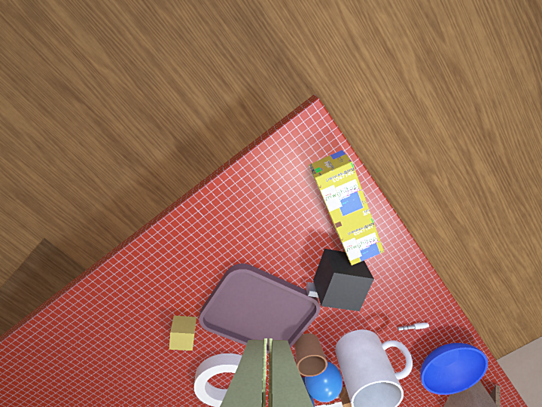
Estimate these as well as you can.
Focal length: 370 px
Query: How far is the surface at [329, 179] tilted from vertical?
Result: around 90 deg
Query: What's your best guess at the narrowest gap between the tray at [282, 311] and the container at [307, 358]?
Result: around 0.7 centimeters
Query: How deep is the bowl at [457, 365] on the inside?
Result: around 3.4 centimeters
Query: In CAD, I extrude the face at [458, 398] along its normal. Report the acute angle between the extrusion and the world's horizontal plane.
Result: around 0 deg
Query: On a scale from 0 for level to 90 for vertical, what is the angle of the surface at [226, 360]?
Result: around 89 deg
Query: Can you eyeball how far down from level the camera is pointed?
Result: around 63 deg
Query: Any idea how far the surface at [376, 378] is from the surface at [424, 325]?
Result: around 14.8 centimeters
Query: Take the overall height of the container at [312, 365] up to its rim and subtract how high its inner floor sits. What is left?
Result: around 4.7 centimeters
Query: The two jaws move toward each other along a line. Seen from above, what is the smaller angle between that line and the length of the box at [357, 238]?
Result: around 65 deg
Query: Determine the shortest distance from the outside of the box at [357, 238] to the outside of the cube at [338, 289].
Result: around 0.7 centimeters
